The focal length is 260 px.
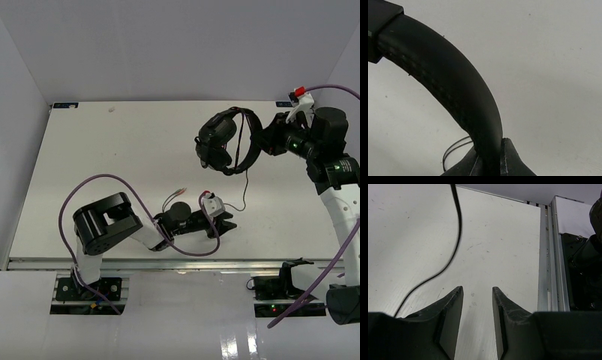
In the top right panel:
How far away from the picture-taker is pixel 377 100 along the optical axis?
697 mm

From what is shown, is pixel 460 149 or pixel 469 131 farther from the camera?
pixel 460 149

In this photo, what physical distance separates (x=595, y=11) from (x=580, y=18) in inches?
1.24

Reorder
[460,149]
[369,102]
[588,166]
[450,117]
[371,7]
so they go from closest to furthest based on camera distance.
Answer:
1. [371,7]
2. [588,166]
3. [460,149]
4. [450,117]
5. [369,102]

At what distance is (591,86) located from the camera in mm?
469

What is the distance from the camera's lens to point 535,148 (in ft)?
1.524

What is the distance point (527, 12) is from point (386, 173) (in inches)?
19.07

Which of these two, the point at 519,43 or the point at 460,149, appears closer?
the point at 460,149

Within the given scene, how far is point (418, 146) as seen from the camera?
0.578 metres

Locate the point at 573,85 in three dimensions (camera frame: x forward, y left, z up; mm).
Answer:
(486, -169, 4)

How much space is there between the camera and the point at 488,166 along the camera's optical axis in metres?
0.105

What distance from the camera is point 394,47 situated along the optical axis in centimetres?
8.6

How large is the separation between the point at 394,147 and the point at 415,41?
569 millimetres

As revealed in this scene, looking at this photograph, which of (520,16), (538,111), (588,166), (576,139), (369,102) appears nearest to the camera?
(588,166)

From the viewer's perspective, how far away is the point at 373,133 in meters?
0.652

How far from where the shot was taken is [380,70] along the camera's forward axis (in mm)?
739

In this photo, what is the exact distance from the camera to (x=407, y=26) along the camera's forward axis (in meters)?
0.091

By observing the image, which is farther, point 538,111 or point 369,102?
point 369,102

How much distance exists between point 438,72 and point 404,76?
630 mm

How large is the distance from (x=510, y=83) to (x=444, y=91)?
0.462 m

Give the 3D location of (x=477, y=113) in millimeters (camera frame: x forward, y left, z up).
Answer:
(97, 3, -9)

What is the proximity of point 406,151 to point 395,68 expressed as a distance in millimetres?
242

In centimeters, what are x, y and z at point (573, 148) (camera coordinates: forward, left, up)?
(43.6, -15.4, -10.5)
